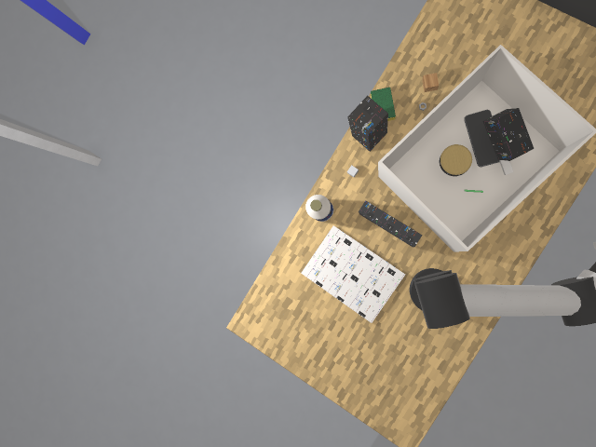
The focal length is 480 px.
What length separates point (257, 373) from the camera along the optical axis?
229.8 centimetres

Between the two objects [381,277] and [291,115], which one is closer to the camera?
[381,277]

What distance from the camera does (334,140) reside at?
2307 millimetres

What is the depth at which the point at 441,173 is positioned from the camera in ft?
4.48

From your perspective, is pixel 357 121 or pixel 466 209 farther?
pixel 466 209

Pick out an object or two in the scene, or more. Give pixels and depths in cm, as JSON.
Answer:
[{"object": "box", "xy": [389, 223], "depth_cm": 129.9}, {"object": "phone", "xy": [480, 138], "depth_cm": 134.6}, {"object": "bottle", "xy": [319, 208], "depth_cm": 127.8}, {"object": "cube", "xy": [430, 82], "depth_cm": 135.4}]

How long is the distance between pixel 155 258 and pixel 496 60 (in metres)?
1.82

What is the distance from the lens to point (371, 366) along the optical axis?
4.490ft

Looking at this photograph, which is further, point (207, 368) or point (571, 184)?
point (207, 368)

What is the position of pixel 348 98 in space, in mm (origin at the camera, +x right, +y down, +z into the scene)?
(243, -599, 2308)

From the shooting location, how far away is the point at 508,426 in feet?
6.88

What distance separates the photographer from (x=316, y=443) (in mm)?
2231

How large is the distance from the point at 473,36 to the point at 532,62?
177 mm

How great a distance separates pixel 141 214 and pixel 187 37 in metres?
0.94

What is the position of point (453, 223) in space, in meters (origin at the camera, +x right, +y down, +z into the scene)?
(0.435, -0.001, 1.353)

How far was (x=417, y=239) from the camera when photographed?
1284mm

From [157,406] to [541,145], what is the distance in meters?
2.04

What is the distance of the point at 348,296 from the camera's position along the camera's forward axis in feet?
4.52
